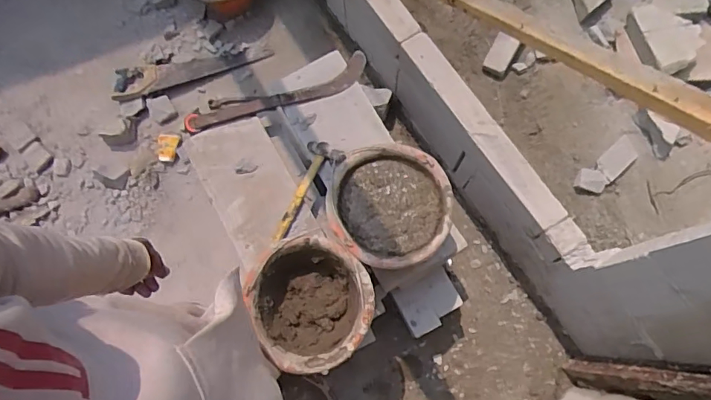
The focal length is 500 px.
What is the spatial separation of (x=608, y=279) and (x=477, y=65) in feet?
3.007

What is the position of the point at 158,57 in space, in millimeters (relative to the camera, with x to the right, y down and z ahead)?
(-658, -476, 1667)

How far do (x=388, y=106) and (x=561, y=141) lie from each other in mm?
565

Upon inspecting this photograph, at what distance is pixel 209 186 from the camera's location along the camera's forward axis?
120.3cm

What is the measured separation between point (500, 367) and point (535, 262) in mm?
331

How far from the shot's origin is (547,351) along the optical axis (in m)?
1.441

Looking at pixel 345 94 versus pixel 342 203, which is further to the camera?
pixel 345 94

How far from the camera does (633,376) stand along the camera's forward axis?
1.046 metres

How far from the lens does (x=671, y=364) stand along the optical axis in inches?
38.61

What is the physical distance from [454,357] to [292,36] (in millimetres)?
1158

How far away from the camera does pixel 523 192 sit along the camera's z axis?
47.48 inches

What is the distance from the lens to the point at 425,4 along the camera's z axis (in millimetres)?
1745

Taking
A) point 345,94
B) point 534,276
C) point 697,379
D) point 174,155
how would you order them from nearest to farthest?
1. point 697,379
2. point 345,94
3. point 534,276
4. point 174,155

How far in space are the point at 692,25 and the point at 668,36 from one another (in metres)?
0.106

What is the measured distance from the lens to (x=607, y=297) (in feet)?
3.543

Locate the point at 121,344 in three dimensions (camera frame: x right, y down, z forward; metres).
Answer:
(-0.187, 0.116, 0.399)

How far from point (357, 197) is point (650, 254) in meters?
0.544

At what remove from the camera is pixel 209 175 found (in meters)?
1.207

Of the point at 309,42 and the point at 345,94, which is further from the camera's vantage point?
the point at 309,42

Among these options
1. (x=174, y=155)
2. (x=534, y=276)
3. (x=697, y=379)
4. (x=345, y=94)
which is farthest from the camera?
(x=174, y=155)

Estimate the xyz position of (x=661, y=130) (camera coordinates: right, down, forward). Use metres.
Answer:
(0.975, -0.221, 1.587)

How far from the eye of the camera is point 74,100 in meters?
1.634
